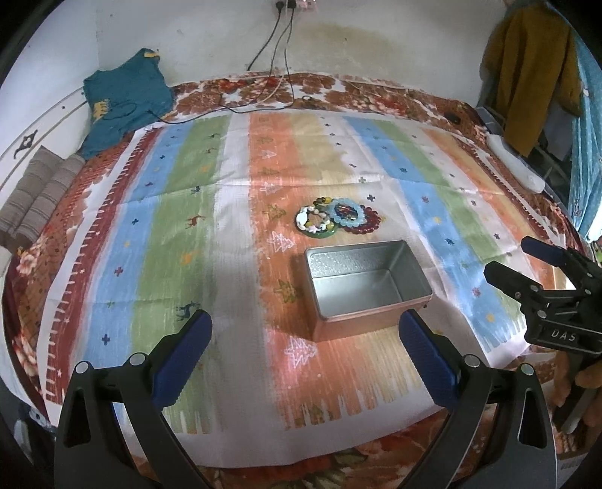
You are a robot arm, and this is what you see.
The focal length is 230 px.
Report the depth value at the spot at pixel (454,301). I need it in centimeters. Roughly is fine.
approximately 30 centimeters
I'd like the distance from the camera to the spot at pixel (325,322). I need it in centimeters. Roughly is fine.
approximately 22 centimeters
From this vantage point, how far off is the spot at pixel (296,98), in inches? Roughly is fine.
approximately 30 inches
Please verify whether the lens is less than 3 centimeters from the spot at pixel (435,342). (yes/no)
no
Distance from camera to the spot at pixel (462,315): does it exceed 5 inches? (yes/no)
yes
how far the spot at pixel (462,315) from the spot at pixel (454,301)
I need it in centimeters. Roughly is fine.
approximately 3 centimeters
